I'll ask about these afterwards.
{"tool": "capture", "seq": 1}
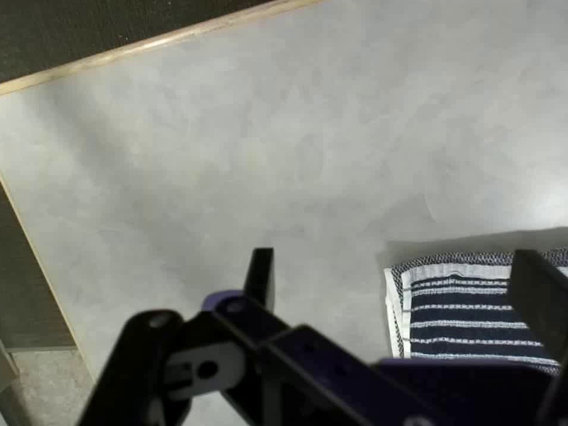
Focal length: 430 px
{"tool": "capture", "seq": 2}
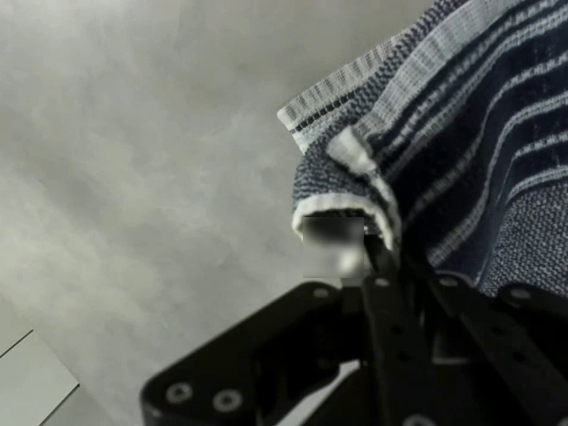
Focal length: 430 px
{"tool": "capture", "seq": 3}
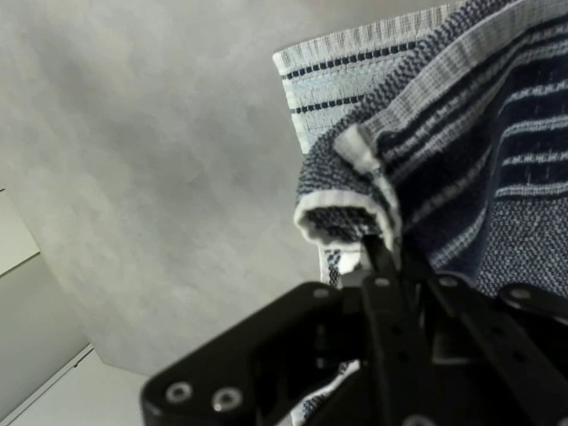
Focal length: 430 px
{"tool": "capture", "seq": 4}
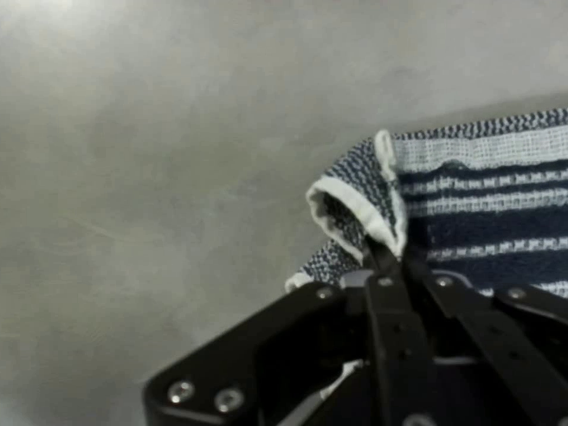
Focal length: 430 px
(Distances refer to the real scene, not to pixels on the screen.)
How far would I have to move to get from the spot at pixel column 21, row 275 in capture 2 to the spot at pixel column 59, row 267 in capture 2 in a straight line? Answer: approx. 76 millimeters
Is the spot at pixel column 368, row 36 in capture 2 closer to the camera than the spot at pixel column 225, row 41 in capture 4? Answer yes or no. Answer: no
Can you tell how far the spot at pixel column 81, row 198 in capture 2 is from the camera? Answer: approx. 450 millimeters
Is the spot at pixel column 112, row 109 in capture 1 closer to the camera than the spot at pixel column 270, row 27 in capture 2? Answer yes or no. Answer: no
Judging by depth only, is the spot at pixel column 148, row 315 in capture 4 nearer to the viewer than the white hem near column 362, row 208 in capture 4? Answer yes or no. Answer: no
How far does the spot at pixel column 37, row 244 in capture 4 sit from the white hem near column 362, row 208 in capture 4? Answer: approx. 152 millimeters
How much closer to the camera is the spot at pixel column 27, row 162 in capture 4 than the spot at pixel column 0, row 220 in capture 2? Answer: 311 millimeters
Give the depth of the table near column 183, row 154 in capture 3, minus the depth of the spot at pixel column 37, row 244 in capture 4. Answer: 224 millimeters
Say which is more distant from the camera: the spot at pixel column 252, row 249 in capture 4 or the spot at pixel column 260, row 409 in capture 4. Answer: the spot at pixel column 252, row 249 in capture 4
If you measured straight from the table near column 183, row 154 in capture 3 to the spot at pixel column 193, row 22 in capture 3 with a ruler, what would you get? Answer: approx. 126 millimeters
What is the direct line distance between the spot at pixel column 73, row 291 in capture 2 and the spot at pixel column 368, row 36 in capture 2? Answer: approx. 451 millimeters
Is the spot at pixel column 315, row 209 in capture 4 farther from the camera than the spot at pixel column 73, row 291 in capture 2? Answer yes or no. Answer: no
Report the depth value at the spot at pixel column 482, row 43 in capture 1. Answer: approx. 359 millimeters
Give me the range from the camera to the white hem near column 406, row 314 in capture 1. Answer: approx. 442 millimeters
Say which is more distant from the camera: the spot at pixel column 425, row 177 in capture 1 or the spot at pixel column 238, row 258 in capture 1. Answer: the spot at pixel column 238, row 258 in capture 1
